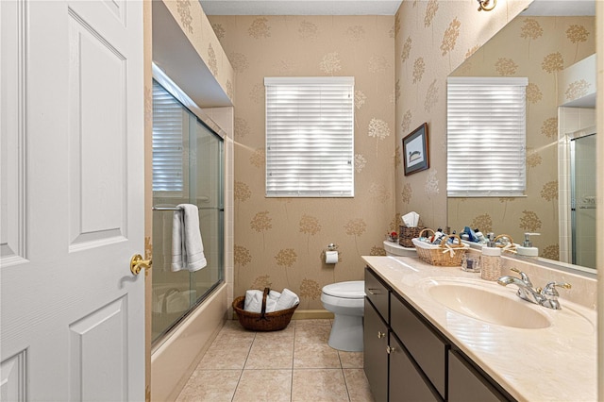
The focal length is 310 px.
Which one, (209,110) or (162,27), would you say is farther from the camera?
(209,110)

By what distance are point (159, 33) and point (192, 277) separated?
1496mm

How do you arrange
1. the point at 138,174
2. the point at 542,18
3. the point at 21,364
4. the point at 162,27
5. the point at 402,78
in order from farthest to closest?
the point at 402,78
the point at 162,27
the point at 542,18
the point at 138,174
the point at 21,364

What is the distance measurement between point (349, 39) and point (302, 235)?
1.90 metres

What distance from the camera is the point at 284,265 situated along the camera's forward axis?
2.89 m

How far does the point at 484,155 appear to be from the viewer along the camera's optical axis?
5.00 feet

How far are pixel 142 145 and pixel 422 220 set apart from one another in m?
1.93

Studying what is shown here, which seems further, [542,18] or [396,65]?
[396,65]

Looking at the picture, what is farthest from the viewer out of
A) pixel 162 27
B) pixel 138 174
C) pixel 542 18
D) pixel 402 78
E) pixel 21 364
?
pixel 402 78

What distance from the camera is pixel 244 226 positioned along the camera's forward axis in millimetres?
2889

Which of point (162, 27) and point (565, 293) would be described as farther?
point (162, 27)

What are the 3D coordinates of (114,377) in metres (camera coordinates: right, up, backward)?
(-0.51, -0.48, -0.84)

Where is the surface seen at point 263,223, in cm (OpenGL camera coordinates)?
(-36, -21, -289)

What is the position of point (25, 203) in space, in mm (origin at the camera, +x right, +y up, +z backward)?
(-504, -4, -558)

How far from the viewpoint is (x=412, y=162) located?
242 centimetres

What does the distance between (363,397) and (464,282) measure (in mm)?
923

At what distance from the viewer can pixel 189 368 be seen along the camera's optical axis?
187cm

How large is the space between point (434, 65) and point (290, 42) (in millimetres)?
1397

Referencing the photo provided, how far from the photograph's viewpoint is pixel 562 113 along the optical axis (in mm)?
1080

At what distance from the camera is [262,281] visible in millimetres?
2885

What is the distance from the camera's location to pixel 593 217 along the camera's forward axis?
92cm

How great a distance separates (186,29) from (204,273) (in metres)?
1.61

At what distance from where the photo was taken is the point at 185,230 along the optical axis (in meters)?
1.74
